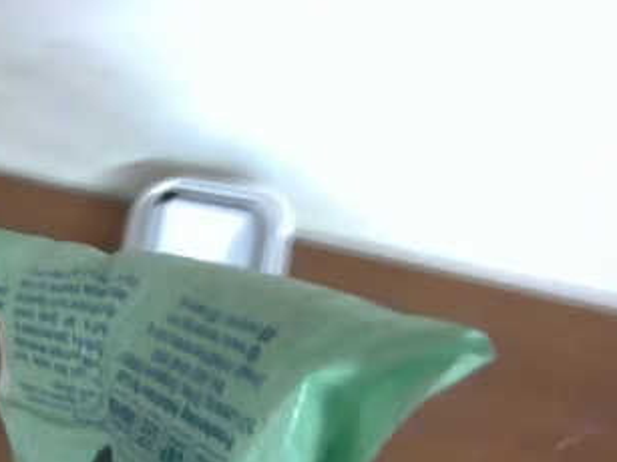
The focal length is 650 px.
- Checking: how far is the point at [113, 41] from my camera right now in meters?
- 0.346 meters.
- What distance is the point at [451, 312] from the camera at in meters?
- 0.475 meters.
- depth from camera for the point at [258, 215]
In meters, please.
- 0.386 meters.
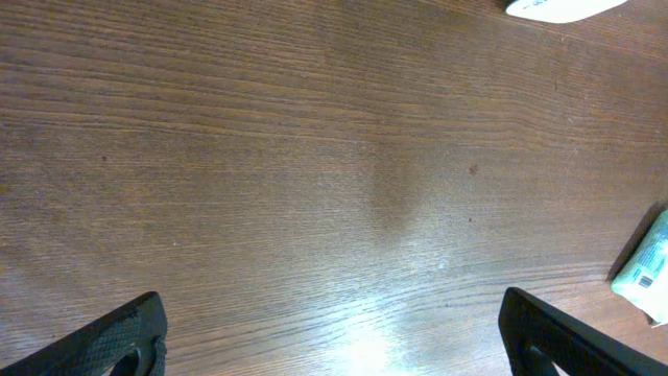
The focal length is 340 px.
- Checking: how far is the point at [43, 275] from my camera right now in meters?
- 0.196 meters.
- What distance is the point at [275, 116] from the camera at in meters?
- 0.229 meters.
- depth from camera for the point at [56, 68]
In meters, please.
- 0.179 meters.
